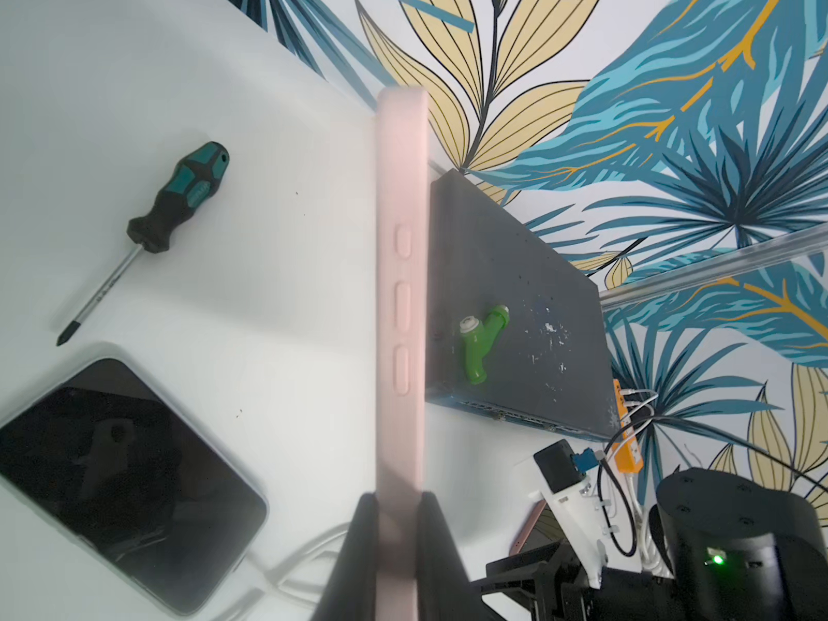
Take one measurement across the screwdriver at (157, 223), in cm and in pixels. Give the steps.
Real size ≈ 17.0 cm
Opposite edges: (56, 345), (223, 146)
Size in pixels = √((223 - 56)² + (345 - 146)²) = 260 px
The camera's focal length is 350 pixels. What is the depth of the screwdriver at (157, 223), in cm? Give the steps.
Distance from the camera = focal length · real size / size in pixels = 350 · 17.0 / 260 = 22.9 cm
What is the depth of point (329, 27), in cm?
38.3
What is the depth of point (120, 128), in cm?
25.7
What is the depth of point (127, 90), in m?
0.268
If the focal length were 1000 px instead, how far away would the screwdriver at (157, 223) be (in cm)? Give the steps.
Distance from the camera = focal length · real size / size in pixels = 1000 · 17.0 / 260 = 65.4 cm
